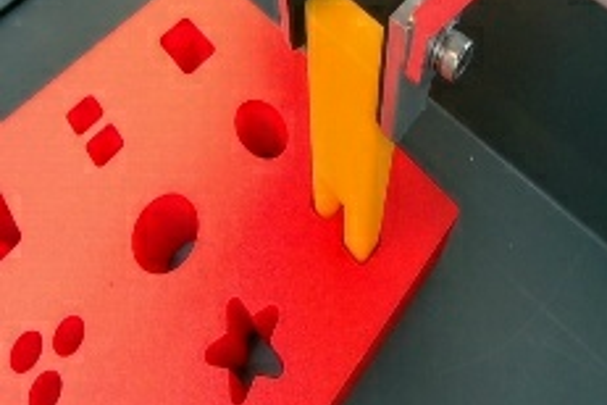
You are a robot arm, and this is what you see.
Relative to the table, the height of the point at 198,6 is 52 mm.
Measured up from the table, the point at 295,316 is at 50 mm.
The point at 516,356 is 0 mm above the table.
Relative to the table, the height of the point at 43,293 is 49 mm.
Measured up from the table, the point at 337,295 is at 49 mm.
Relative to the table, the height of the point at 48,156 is 51 mm.
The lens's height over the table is 257 mm.
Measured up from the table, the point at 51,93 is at 52 mm.
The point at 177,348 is 50 mm above the table.
